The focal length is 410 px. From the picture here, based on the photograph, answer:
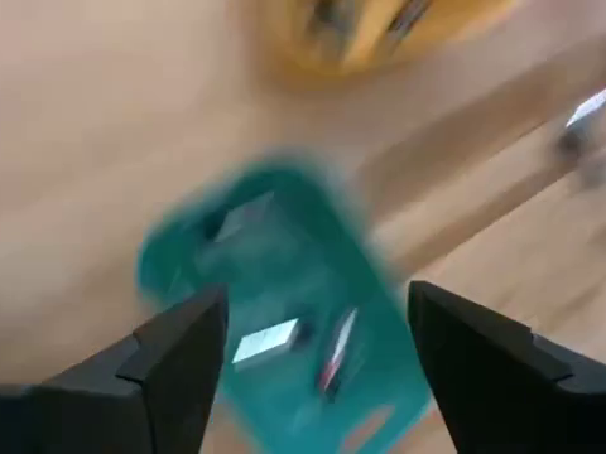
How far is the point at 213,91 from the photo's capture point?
248mm

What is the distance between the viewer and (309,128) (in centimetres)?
26.7

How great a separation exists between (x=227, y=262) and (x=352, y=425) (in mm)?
136

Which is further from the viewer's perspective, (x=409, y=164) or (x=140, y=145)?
(x=409, y=164)

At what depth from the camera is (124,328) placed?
22.6 cm

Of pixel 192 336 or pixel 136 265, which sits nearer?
pixel 192 336

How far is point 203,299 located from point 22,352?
0.591 ft

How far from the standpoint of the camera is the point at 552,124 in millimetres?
335

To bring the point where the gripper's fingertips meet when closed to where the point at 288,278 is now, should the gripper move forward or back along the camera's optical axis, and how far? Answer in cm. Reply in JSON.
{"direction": "forward", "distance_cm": 14.8}

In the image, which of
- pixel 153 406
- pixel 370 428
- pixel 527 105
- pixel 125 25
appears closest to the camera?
pixel 153 406

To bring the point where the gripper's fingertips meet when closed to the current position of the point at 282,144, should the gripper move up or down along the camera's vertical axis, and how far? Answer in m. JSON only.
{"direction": "up", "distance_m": 0.073}

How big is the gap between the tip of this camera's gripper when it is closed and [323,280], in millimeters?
157

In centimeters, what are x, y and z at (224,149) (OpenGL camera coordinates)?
(-4.8, 4.7, -24.9)

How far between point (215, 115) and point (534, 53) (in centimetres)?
26.3

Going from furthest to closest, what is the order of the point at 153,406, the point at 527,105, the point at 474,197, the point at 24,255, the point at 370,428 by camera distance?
1. the point at 527,105
2. the point at 474,197
3. the point at 370,428
4. the point at 24,255
5. the point at 153,406

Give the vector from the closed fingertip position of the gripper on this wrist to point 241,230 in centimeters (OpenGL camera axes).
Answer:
(-4.3, 1.8, -14.0)

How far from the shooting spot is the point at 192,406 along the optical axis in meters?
0.076

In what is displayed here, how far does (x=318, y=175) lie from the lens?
0.879 ft

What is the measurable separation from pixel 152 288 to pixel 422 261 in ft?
0.593

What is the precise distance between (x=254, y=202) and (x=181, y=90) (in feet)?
0.262

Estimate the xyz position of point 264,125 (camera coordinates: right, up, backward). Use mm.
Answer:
(-24, 64, -257)

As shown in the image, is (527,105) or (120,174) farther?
(527,105)

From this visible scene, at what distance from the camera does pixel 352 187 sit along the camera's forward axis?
27.5 cm

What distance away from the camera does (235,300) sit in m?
0.247

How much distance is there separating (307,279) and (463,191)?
0.137 metres

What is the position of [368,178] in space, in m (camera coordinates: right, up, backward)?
(0.044, 0.033, -0.280)

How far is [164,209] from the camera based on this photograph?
0.773ft
